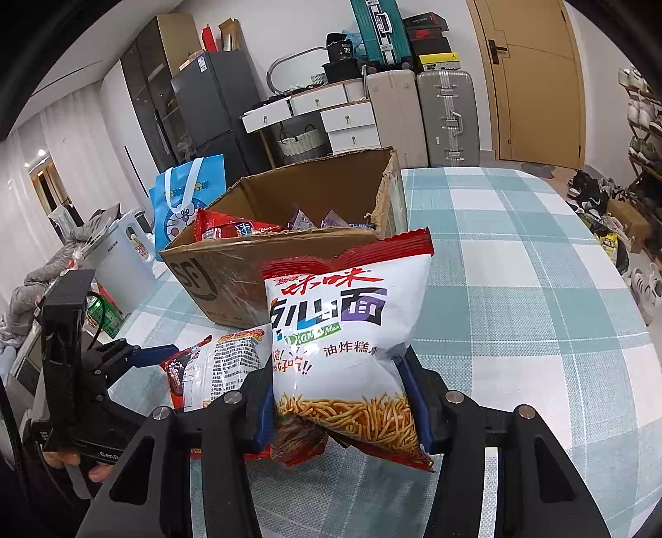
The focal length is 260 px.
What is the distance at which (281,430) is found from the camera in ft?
0.248

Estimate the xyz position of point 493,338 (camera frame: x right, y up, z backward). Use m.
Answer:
(0.117, -0.041, -0.170)

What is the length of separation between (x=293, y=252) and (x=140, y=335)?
31.9cm

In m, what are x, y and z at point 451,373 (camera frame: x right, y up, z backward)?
(0.077, -0.062, -0.161)

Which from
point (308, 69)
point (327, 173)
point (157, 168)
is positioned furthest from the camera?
point (157, 168)

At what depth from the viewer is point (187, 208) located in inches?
21.29

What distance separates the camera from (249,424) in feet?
0.202

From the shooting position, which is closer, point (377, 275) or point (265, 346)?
point (377, 275)

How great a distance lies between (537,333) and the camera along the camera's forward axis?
0.158 meters

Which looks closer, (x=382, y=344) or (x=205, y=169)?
(x=382, y=344)

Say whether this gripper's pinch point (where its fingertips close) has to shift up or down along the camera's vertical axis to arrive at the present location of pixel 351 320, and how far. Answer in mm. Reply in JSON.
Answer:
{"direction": "up", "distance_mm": 26}

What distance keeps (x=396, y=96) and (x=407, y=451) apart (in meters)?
1.777

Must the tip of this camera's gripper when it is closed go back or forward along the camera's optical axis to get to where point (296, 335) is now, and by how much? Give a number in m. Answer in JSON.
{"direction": "back", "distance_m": 0.049}

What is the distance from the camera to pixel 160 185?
531mm

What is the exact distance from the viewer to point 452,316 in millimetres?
196

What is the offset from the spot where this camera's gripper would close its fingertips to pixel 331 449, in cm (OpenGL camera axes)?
(-0.9, -7.0, -1.2)

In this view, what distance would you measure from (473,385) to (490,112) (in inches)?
91.52

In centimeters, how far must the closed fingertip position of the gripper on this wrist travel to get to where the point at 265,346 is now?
5.2

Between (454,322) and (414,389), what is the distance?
13.6cm

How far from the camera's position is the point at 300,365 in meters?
0.072

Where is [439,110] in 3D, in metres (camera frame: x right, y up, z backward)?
(0.611, 1.109, -1.232)

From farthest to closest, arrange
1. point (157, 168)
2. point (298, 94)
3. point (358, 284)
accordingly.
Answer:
point (157, 168), point (298, 94), point (358, 284)

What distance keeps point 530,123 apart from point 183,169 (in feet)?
8.095

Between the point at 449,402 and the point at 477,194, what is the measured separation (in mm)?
375

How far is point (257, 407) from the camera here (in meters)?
0.067

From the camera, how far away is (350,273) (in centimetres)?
9.3

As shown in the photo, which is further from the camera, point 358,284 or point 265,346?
point 265,346
